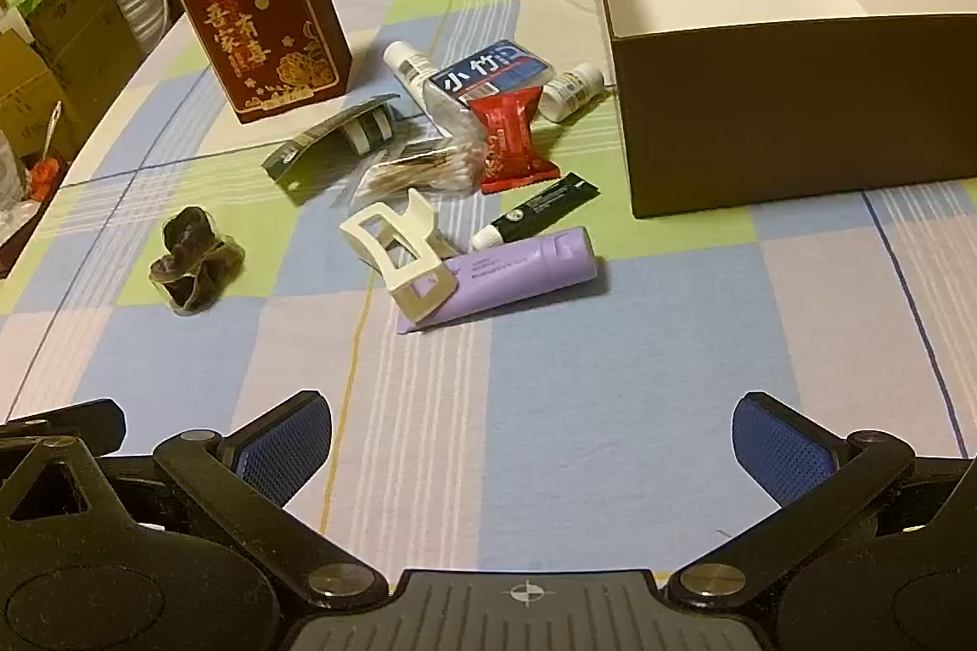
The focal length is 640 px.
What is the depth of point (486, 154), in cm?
42.0
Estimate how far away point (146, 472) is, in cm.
7.7
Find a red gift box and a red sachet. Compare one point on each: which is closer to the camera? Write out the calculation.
Red gift box: at (266, 31), depth ≈ 48.2 cm
Red sachet: at (512, 142), depth ≈ 40.4 cm
Depths: 40.4 < 48.2
Closer to the camera: red sachet
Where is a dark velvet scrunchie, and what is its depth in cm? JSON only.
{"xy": [192, 266], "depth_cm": 37.2}
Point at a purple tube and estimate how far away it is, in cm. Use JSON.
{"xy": [519, 282], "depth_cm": 33.1}
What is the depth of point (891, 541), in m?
0.058
